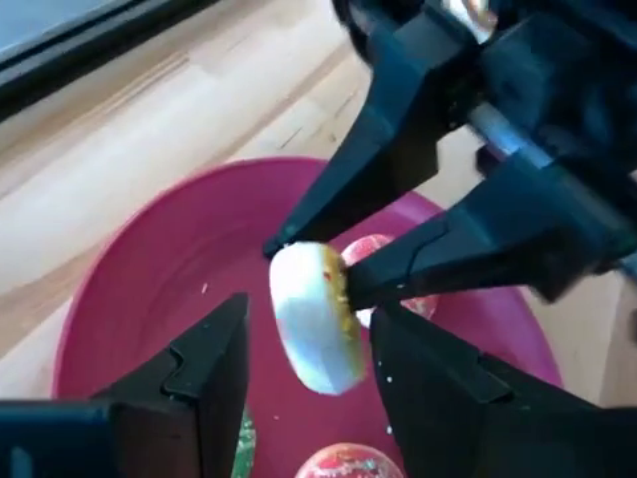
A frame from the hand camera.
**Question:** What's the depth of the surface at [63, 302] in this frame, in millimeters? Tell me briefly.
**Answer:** In camera coordinates, the surface at [63, 302] has a depth of 168 mm.

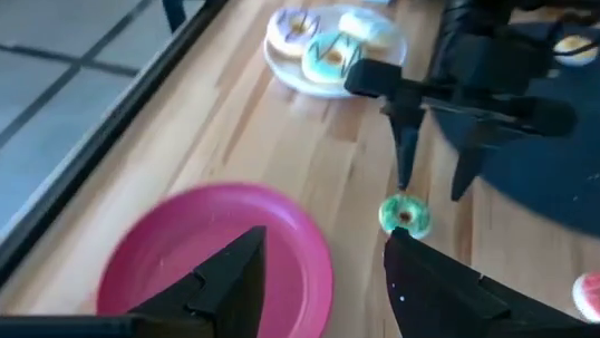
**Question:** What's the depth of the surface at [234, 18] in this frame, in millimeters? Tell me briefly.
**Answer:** In camera coordinates, the surface at [234, 18] has a depth of 609 mm.

